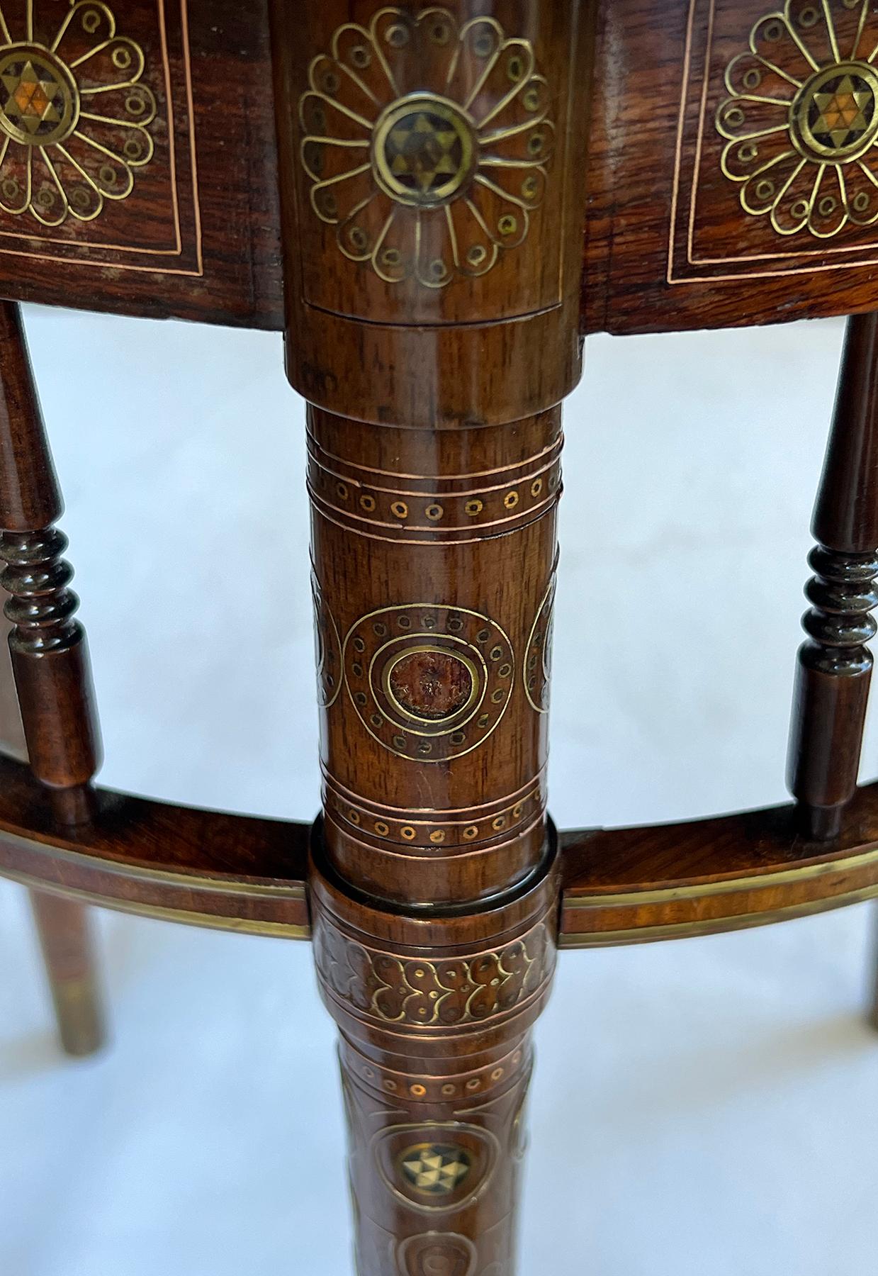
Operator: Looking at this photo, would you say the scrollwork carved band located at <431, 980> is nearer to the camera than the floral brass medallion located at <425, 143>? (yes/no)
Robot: No
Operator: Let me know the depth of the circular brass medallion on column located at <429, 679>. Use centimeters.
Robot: 45.1 centimetres
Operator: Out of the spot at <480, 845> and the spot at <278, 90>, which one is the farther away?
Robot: The spot at <480, 845>
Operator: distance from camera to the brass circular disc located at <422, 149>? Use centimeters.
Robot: 39.2 centimetres
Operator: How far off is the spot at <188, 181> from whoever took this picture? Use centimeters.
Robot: 42.1 centimetres
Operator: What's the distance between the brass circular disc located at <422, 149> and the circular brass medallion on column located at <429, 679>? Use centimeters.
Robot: 11.0 centimetres
